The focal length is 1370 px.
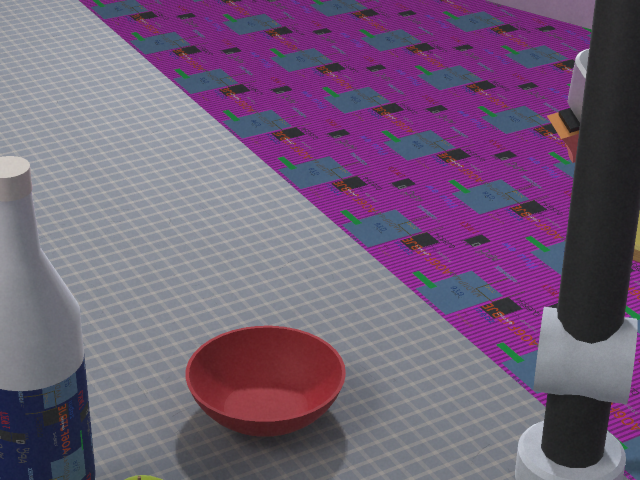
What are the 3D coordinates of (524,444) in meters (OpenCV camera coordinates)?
(0.159, 0.159, 1.061)

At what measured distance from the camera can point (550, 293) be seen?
8.867 feet

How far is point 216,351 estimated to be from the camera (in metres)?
1.167

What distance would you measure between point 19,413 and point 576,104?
0.549 m

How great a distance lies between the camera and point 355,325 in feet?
4.130

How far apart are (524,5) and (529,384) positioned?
1811mm

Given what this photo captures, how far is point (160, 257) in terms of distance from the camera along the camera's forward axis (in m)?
1.356

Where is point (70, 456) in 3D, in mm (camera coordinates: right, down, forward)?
(-176, 153, 968)

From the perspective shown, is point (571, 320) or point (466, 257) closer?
point (571, 320)

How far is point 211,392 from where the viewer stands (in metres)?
1.148

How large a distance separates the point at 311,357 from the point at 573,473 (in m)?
0.254

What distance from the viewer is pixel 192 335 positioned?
1242 mm

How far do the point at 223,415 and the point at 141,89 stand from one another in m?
0.708

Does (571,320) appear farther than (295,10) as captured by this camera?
No

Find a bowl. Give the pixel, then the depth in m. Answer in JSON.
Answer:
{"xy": [265, 379], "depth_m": 1.177}

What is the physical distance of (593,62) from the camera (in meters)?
0.927

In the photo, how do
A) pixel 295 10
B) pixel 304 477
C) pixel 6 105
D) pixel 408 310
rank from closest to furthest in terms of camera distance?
1. pixel 304 477
2. pixel 408 310
3. pixel 6 105
4. pixel 295 10

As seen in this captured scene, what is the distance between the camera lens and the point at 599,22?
3.004 ft
